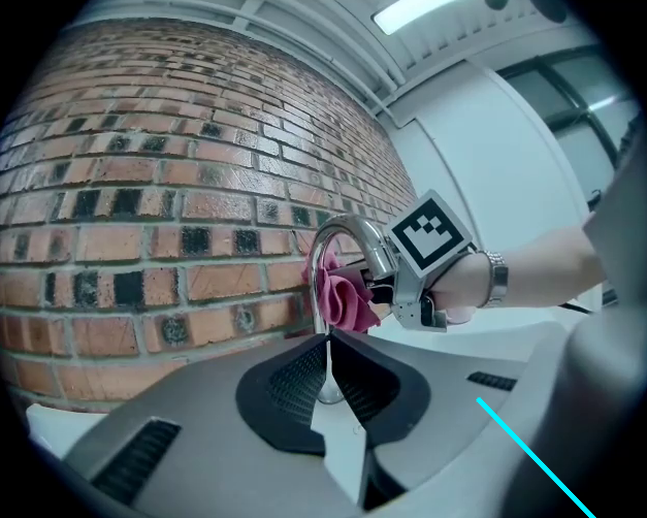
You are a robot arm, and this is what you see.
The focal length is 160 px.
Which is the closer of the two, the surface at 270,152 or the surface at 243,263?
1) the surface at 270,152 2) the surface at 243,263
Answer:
2)
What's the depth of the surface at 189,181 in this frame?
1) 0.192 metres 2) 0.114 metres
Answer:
1)
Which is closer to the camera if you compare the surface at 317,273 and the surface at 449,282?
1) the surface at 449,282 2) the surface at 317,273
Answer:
1)
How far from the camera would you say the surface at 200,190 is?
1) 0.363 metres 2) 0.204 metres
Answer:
2)
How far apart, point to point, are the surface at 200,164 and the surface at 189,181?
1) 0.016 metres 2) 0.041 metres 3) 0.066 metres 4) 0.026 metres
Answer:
2)
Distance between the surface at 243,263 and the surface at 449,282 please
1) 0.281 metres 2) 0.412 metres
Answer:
1)
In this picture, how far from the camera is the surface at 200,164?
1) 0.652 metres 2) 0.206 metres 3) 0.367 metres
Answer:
2)
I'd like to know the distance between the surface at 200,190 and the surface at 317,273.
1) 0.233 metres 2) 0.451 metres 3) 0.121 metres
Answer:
1)
